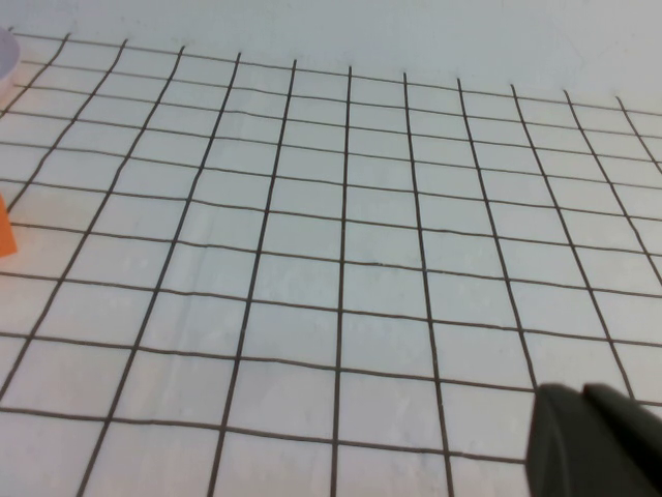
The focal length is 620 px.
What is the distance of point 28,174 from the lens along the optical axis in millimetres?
359

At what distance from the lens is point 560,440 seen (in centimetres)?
9.1

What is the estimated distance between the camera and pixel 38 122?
397 mm

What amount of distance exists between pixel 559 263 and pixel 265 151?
0.19 m

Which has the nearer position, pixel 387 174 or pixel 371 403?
pixel 371 403

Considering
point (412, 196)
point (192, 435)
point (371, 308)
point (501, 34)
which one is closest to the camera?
point (192, 435)

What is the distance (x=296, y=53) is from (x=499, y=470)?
362 millimetres

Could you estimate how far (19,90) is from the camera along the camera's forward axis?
42.0 centimetres

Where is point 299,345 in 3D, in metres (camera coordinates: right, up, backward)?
(-0.011, -0.042, -0.294)

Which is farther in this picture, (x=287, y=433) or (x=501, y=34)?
(x=501, y=34)

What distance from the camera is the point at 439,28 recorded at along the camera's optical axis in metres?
0.49

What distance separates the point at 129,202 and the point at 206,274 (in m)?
0.07

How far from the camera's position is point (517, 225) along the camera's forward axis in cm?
38.3

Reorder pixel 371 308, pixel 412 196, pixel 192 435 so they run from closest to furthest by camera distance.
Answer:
pixel 192 435 < pixel 371 308 < pixel 412 196

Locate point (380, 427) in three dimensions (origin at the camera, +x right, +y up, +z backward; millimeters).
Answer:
(24, -73, -268)

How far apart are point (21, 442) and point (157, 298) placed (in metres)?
0.09

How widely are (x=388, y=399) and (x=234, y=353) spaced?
7.3 cm

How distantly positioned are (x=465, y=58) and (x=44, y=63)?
318mm

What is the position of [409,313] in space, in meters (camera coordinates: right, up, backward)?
(0.044, -0.029, -0.318)

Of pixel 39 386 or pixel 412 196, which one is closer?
pixel 39 386

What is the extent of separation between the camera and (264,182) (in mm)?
381

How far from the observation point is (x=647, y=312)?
34.1 centimetres

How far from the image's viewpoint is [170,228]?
341mm
